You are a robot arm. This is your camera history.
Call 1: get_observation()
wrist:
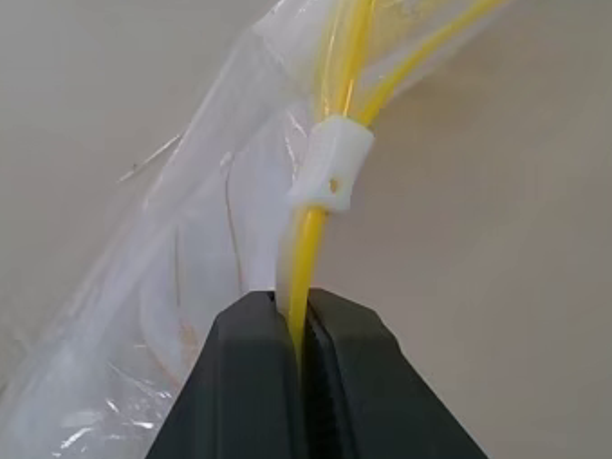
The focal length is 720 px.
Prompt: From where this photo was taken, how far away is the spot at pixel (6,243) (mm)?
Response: 250

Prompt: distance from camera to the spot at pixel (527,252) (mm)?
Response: 171

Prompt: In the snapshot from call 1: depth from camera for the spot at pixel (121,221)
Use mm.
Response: 230

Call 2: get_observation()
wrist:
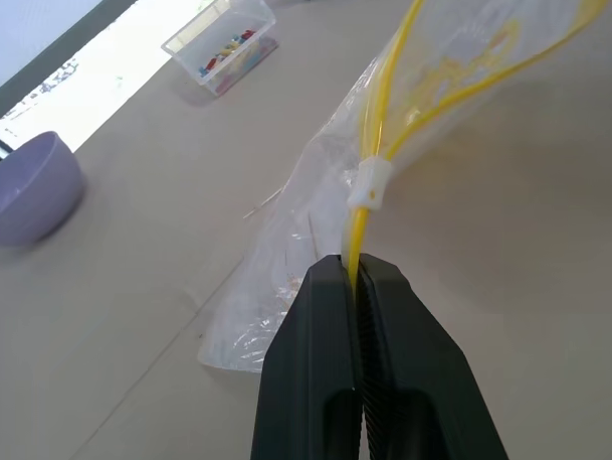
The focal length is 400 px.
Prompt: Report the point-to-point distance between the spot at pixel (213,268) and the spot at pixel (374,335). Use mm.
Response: 190

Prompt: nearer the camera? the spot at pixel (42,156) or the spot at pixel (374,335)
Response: spot at pixel (374,335)

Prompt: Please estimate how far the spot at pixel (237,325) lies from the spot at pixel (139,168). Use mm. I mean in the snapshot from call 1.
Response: 173

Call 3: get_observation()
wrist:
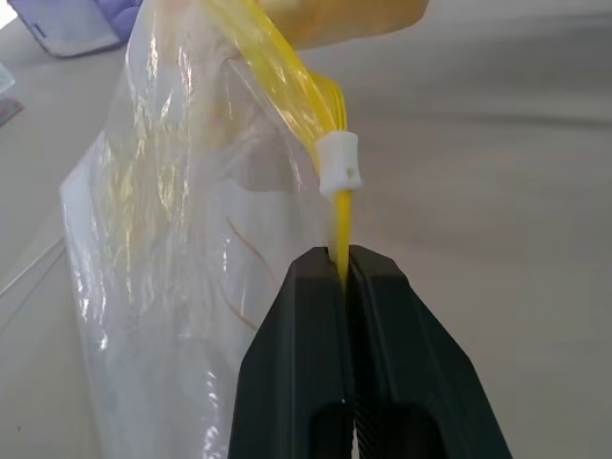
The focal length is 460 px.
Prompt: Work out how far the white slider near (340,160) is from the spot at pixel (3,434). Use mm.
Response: 172

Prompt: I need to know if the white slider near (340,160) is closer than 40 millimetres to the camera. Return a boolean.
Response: False

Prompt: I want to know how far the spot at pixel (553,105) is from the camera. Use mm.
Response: 200

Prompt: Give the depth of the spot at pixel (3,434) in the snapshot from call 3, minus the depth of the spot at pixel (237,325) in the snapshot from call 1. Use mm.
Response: 86

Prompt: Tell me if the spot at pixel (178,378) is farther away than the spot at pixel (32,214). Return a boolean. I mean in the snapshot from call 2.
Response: False

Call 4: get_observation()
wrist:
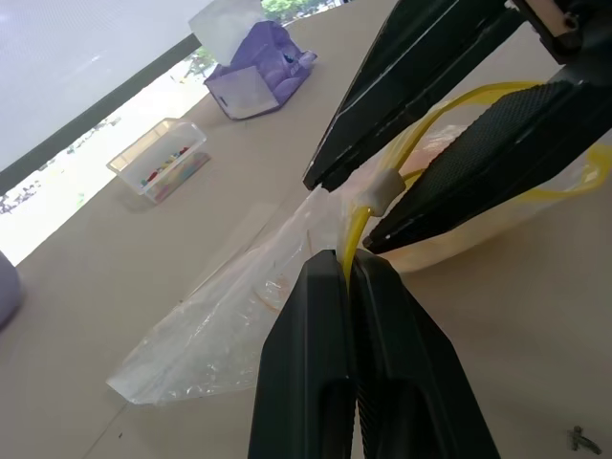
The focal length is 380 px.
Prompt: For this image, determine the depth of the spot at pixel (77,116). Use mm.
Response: 648

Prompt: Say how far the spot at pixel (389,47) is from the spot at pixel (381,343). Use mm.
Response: 54

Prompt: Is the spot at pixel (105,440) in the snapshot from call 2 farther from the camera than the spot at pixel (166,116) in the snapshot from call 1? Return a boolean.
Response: False

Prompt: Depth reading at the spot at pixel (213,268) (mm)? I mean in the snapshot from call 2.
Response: 244

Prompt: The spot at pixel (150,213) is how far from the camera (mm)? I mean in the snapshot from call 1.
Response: 221

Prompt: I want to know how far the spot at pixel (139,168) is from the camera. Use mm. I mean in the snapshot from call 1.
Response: 243

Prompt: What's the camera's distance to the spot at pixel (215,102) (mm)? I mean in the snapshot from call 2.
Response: 387

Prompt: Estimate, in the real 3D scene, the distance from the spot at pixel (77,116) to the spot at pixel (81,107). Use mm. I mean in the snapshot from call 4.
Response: 16

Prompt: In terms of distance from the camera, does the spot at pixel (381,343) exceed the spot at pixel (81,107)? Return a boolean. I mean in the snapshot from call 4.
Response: False

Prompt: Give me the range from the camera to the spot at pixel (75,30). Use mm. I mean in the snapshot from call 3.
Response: 384

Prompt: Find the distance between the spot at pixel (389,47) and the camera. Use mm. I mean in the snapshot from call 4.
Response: 70

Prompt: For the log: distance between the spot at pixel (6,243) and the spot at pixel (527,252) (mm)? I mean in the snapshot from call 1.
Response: 179

